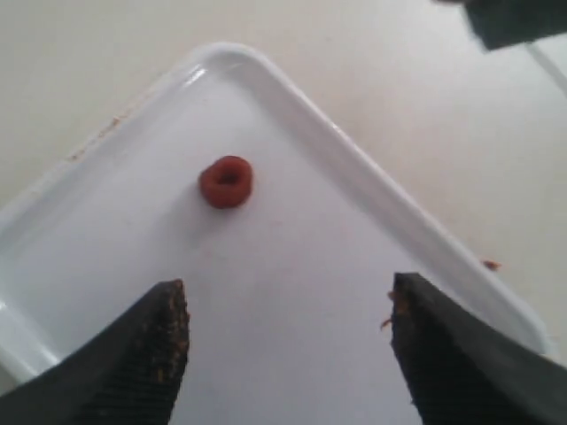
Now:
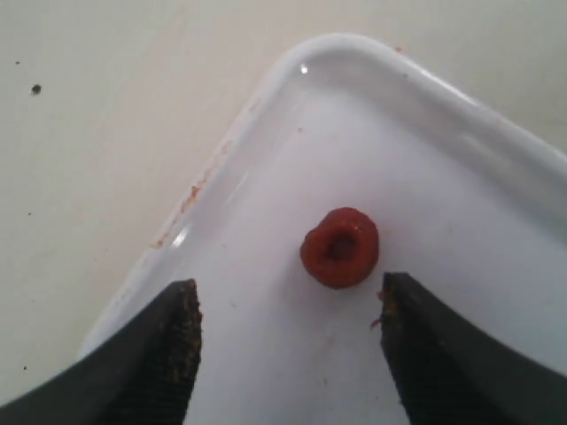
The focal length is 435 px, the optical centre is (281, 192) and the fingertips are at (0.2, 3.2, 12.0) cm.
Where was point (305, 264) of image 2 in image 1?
[201, 186]
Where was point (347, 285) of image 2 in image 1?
[230, 205]
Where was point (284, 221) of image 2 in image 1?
[183, 162]
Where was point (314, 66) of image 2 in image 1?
[222, 61]
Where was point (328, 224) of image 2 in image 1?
[222, 162]
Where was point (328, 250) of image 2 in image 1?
[220, 178]
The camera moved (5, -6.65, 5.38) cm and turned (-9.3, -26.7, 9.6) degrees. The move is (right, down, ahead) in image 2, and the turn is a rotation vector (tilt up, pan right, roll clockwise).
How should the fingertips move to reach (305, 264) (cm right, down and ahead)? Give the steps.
Same point in image 1: (201, 186)
Lens distortion: small
Corrected for the turn = (201, 186) rotated by (9.3, 26.7, -9.6) degrees = (402, 109)
Disparity in y = 109 − 264 = -155 px
Pixels from centre = 109 − 192 = -83 px
Depth = (focal length × move down − pixels from centre × move ahead) / disparity = (435 × (-6.65) − (-83) × 5.38) / (-155) = (-2892.75 − (-446.54)) / (-155) = -2446.21 / (-155) = 15.8 cm
Right of the camera = (x − centre x) × depth / focal length = (305 − 281) × 15.8 / 435 = 0.9 cm
Down from the camera = (y − centre y) × depth / focal length = (264 − 192) × 15.8 / 435 = 2.6 cm
From the fingertips = (right, down, depth) − fingertips = (0.9, 2.6, 15.8) − (0.2, 3.2, 12.0) = (0.7, -0.6, 3.8) cm
Between the fingers? no
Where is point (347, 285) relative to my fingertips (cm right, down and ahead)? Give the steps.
Same point in image 1: (230, 205)
Lens distortion: small
Corrected for the turn = (230, 205) rotated by (9.3, 26.7, -9.6) degrees = (436, 123)
Disparity in y = 123 − 285 = -162 px
Pixels from centre = 123 − 192 = -69 px
Depth = (focal length × move down − pixels from centre × move ahead) / disparity = (435 × (-6.65) − (-69) × 5.38) / (-162) = (-2892.75 − (-371.22)) / (-162) = -2521.53 / (-162) = 15.6 cm
Right of the camera = (x − centre x) × depth / focal length = (347 − 281) × 15.6 / 435 = 2.4 cm
Down from the camera = (y − centre y) × depth / focal length = (285 − 192) × 15.6 / 435 = 3.3 cm
From the fingertips = (right, down, depth) − fingertips = (2.4, 3.3, 15.6) − (0.2, 3.2, 12.0) = (2.2, 0.1, 3.6) cm
Between the fingers? no
